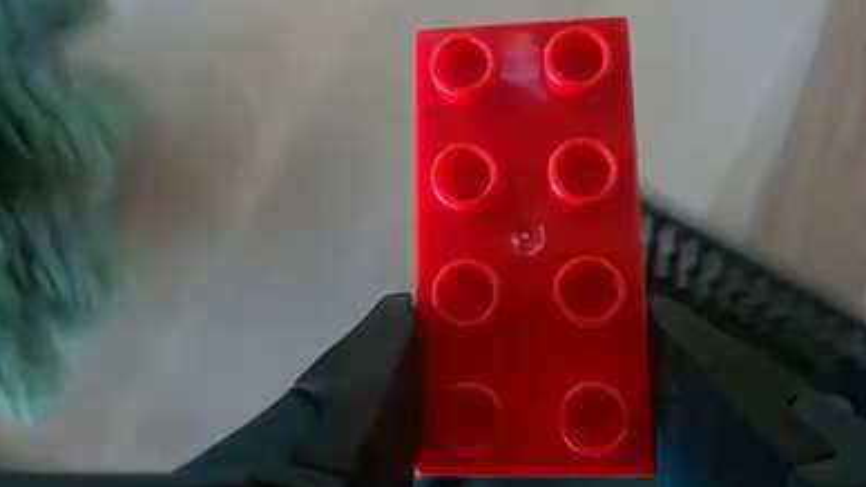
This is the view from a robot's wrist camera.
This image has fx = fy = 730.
object length the red eight-stud rectangular plastic brick near x=530, y=293 = 5.9 cm
breadth of the red eight-stud rectangular plastic brick near x=530, y=293 = 2.9 cm
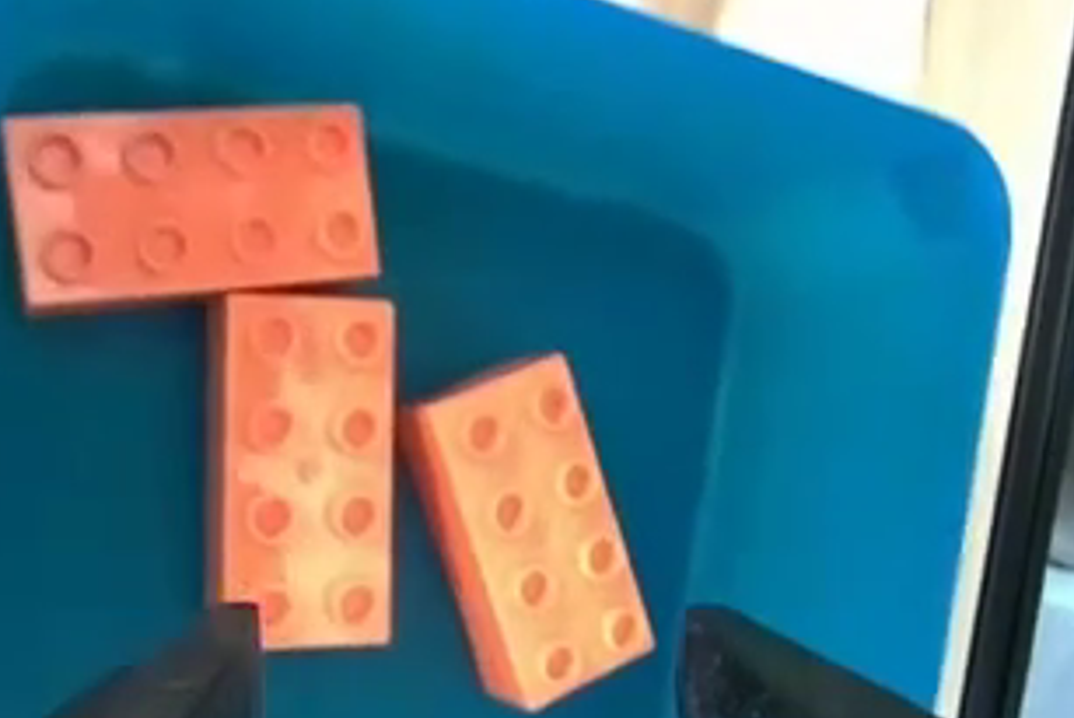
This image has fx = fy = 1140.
object length the small orange studded plastic brick near x=302, y=348 = 6.3 cm
breadth of the orange two-by-four brick near x=180, y=204 = 3.1 cm
